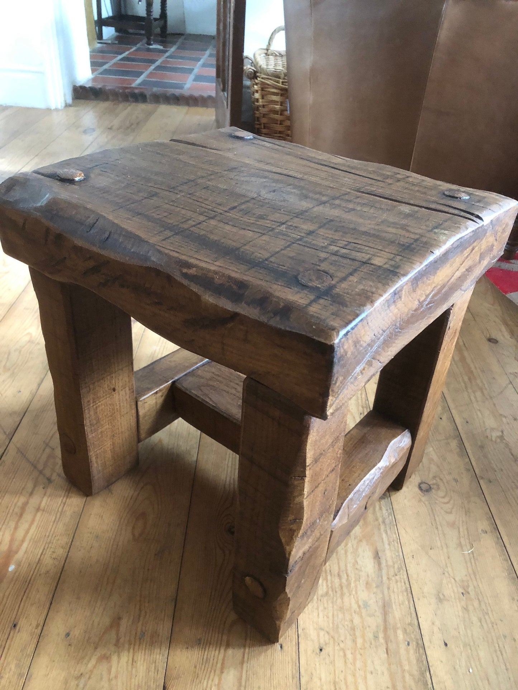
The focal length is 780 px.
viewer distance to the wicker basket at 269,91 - 108.5 in.
